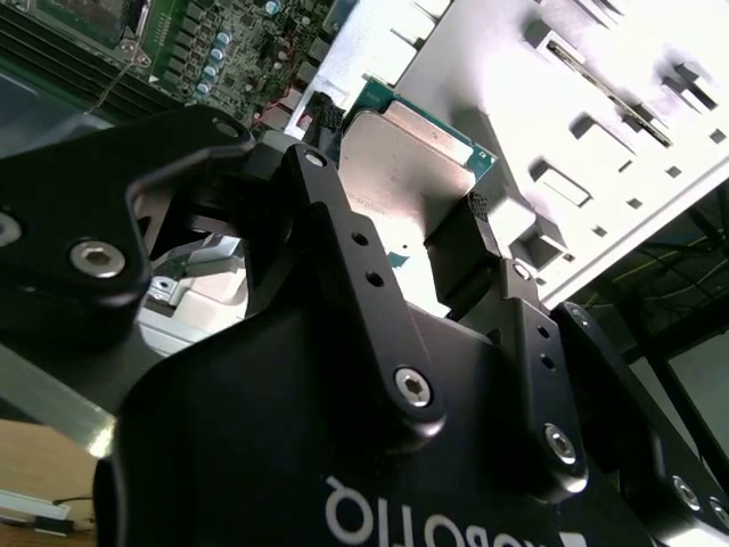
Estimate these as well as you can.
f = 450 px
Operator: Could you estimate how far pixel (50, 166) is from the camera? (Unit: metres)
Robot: Around 0.072 metres.
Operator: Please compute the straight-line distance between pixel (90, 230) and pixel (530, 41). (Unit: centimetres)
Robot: approx 33.4 centimetres
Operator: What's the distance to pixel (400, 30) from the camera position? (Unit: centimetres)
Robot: Somewhere near 32.2 centimetres.
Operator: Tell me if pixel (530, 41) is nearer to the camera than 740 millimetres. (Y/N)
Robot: Y
